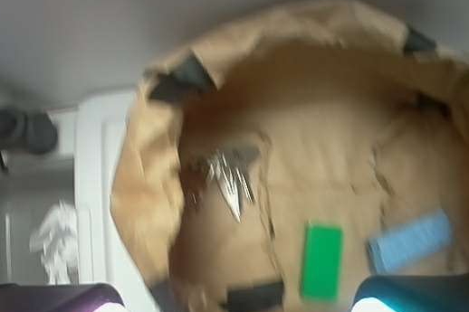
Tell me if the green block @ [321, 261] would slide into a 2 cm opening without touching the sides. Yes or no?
no
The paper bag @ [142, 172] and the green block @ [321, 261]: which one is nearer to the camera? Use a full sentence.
Of the paper bag @ [142, 172] and the green block @ [321, 261], the shallower in depth is the paper bag.
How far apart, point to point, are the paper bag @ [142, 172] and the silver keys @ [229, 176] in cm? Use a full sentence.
The silver keys @ [229, 176] lies at a distance from the paper bag @ [142, 172] of about 11.3 cm.
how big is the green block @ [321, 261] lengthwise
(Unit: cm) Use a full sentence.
At full length, the green block @ [321, 261] measures close to 6.2 cm.
